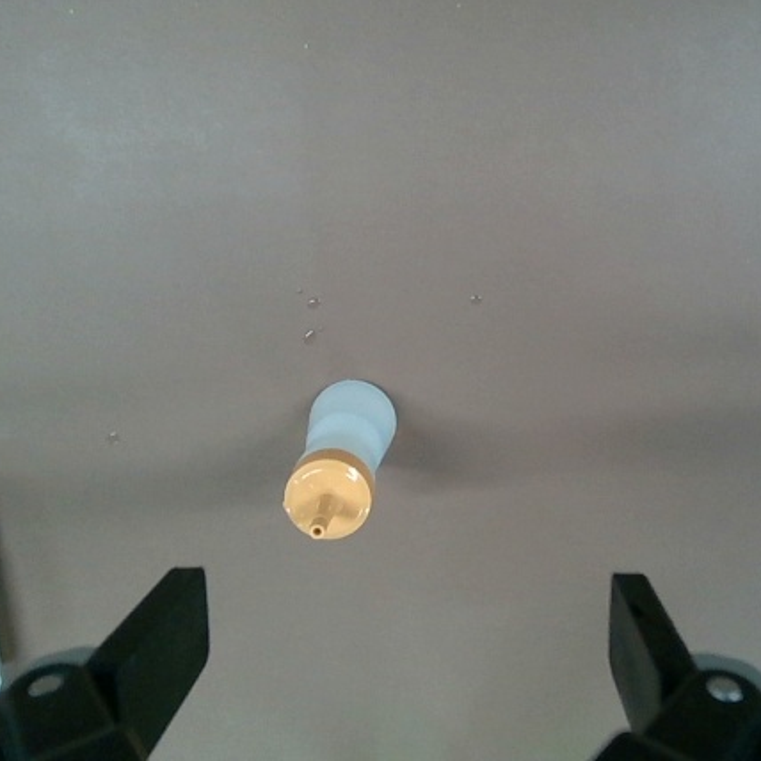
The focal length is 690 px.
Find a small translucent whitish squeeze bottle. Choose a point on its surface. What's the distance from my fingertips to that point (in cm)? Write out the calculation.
Where the fingertips would meet: pixel (414, 587), depth ≈ 16.4 cm
Small translucent whitish squeeze bottle: pixel (331, 486), depth ≈ 40.9 cm
Forward = object depth - fingertip depth = 40.9 - 16.4 = 24.5 cm
Right of the fingertips ≈ -6.5 cm
Down from the fingertips ≈ 2.9 cm
Distance = √(forward² + right² + down²) = √(24.5² + (-6.5)² + 2.9²) = 25.5 cm
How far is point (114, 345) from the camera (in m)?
0.56
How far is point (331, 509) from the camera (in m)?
0.41
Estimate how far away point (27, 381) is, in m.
0.56
